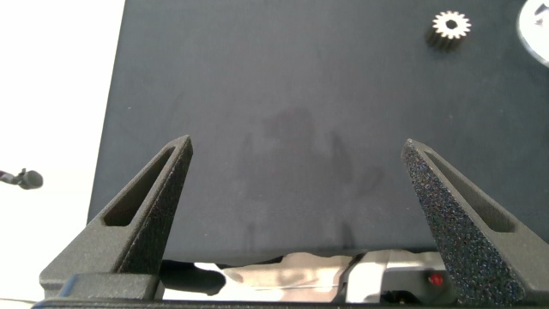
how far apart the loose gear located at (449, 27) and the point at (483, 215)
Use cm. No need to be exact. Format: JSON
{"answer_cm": 35}
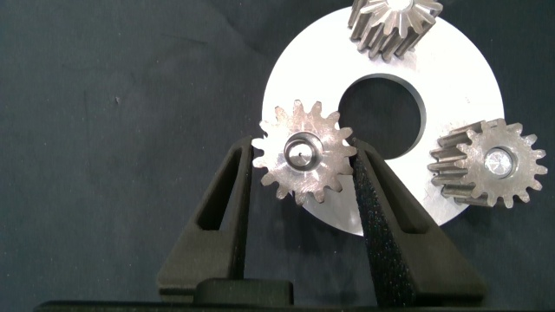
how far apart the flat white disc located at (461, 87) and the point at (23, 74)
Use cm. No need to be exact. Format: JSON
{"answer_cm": 27}
